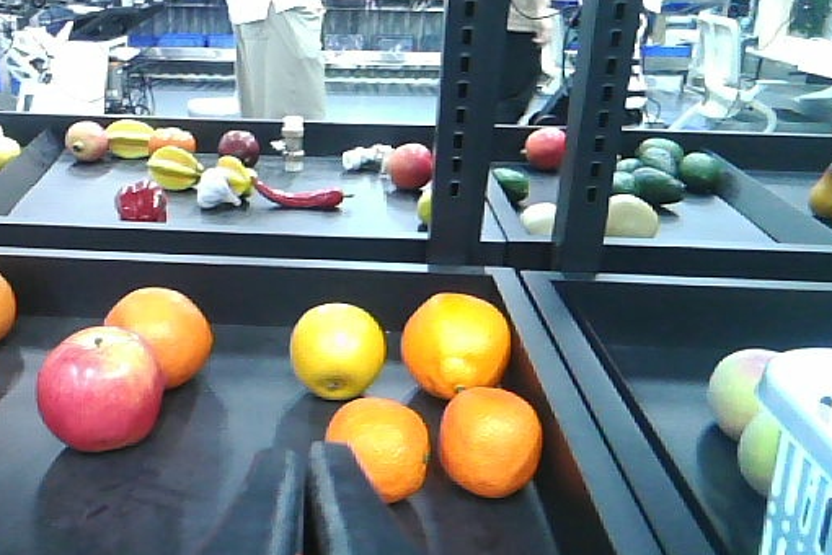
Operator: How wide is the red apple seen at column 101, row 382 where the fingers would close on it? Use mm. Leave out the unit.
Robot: 93
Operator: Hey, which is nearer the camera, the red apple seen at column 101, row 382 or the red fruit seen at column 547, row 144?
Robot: red apple
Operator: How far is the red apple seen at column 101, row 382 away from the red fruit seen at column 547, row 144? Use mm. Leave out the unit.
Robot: 1132
